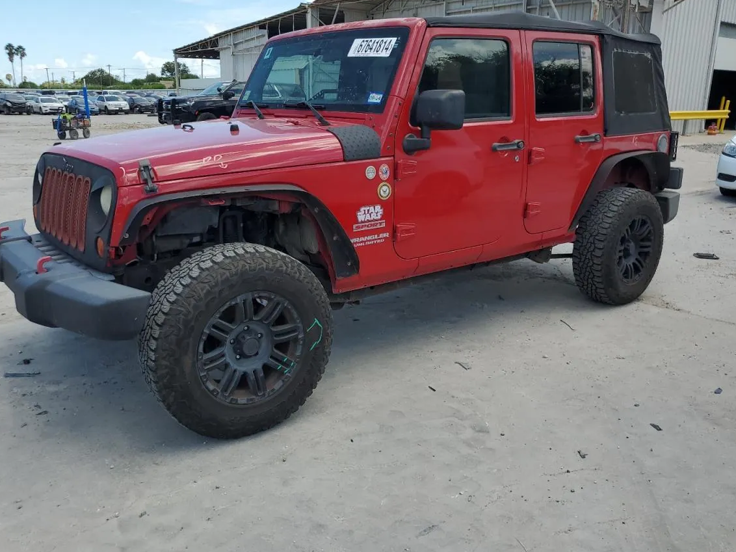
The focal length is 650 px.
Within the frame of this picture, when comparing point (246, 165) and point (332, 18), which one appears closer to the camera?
point (246, 165)

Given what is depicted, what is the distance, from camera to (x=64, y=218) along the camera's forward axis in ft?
11.1

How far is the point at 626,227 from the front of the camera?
15.7 feet

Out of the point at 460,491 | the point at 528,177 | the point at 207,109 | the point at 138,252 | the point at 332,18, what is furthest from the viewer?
the point at 332,18

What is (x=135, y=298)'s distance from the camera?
2753 millimetres

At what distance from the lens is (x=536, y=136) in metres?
4.19

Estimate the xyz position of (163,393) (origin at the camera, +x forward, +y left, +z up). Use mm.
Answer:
(2860, 903, -517)

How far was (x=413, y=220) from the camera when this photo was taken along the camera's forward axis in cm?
367

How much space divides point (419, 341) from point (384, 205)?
4.09ft

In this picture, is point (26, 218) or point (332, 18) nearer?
point (26, 218)

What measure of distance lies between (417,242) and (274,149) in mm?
1035

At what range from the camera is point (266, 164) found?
3.11 m

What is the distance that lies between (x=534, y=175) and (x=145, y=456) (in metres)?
2.87

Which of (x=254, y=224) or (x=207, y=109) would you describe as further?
(x=207, y=109)

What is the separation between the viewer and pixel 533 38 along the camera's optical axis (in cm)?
414

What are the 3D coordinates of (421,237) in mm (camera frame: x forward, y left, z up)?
(3746, -310, 222)

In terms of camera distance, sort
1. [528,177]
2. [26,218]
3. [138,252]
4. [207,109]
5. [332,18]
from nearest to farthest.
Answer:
1. [138,252]
2. [528,177]
3. [26,218]
4. [207,109]
5. [332,18]

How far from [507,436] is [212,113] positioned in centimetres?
1623

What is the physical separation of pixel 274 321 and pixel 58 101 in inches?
1678

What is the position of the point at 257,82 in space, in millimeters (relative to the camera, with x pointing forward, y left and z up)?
(4479, 766, 1343)

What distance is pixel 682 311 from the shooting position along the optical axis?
196 inches

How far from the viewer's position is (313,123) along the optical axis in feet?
12.2

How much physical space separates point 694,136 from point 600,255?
65.5 feet
